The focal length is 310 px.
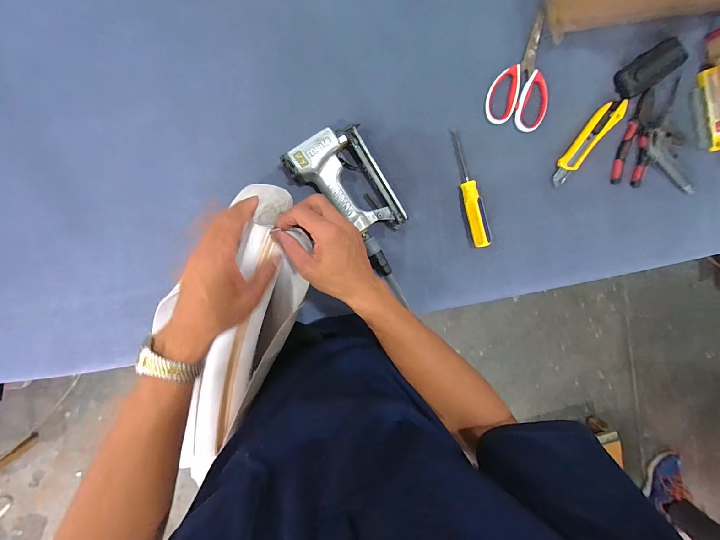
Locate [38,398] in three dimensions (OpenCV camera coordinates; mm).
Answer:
(-1377, 551, 1348)

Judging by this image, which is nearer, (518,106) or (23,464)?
(518,106)

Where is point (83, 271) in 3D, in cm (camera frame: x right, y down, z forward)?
(-46.9, 0.2, 53.3)

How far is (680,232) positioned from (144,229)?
91.1 centimetres

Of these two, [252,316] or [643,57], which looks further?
[643,57]

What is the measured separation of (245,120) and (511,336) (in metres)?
1.333

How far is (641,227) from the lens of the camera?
555mm

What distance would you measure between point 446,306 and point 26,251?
28.56 inches

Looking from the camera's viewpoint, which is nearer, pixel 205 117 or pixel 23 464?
pixel 205 117

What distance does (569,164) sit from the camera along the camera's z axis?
0.535 meters

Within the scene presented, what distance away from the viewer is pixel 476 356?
136.5 centimetres

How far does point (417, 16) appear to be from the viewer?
498 mm

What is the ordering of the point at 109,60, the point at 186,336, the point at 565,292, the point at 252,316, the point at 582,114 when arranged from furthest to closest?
1. the point at 565,292
2. the point at 582,114
3. the point at 109,60
4. the point at 252,316
5. the point at 186,336

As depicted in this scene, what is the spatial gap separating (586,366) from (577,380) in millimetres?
72

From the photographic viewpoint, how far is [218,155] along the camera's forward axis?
508mm

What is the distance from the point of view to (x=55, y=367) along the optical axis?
0.555m

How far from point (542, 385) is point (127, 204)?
1613mm

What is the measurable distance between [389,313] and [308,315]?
24.3 cm

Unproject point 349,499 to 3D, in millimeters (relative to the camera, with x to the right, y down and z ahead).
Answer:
(-7, 158, 216)

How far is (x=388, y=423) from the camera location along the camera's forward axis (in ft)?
0.996

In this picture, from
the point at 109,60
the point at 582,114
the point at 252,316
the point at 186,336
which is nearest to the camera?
the point at 186,336

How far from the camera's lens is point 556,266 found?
23.99 inches

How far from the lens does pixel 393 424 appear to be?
303mm
